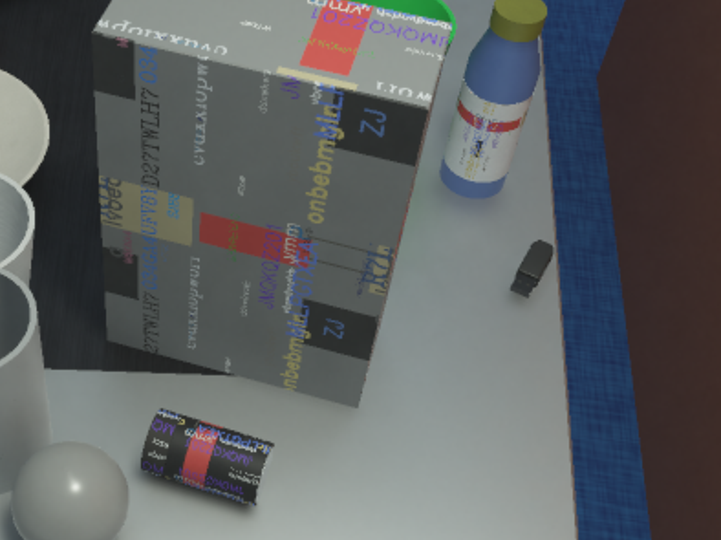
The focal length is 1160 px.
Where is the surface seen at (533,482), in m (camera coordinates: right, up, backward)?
(0.090, -0.112, -0.622)

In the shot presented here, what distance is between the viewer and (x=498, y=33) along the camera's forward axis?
2.205 ft

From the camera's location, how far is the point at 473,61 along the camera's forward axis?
0.694m

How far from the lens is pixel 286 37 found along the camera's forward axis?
1.618 ft

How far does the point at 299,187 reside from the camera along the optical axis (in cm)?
52.2

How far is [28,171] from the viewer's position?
2.257 feet

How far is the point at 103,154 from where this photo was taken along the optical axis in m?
0.533

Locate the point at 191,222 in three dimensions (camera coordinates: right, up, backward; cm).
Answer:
(-8.2, 2.3, -55.4)

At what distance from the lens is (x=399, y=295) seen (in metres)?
0.694

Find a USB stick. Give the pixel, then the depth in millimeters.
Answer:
[533,268], 710 millimeters

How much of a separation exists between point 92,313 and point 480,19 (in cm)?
39.7

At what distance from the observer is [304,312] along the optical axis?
0.584 metres
